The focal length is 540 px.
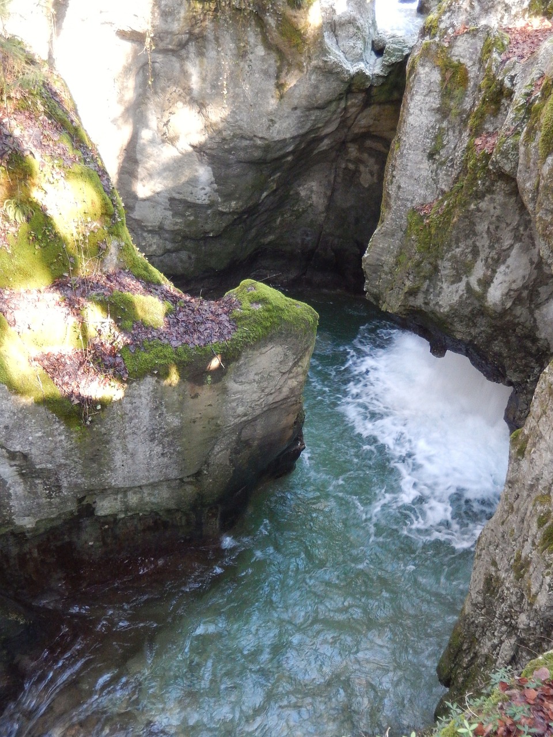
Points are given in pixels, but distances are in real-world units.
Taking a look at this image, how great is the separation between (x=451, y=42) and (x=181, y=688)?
388 inches

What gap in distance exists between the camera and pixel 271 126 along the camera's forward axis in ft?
37.1

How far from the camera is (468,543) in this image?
8.57 meters

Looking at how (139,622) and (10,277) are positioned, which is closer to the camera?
(10,277)

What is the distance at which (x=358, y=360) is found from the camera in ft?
43.5

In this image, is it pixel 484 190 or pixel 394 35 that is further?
pixel 394 35

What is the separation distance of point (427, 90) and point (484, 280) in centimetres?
320

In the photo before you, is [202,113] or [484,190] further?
[202,113]

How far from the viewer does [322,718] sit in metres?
6.15

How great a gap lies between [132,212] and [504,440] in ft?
31.0

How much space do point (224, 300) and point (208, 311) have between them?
1.40 feet

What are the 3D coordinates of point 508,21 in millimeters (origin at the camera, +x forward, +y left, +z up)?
(8328, -3581, 5369)

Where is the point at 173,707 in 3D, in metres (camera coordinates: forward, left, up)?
(6.21, 1.19, -3.90)

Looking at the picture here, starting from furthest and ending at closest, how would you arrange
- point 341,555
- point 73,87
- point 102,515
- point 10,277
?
1. point 73,87
2. point 341,555
3. point 102,515
4. point 10,277

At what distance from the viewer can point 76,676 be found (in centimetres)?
635

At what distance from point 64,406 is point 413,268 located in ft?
19.6

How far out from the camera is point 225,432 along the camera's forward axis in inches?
286

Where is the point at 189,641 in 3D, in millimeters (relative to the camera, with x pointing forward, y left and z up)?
(6910, 1118, -3503)

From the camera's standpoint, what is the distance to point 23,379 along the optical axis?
5641mm

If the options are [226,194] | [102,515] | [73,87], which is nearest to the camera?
[102,515]

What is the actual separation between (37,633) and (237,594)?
100 inches

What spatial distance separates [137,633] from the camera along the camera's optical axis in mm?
6871

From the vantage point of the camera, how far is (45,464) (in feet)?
19.9
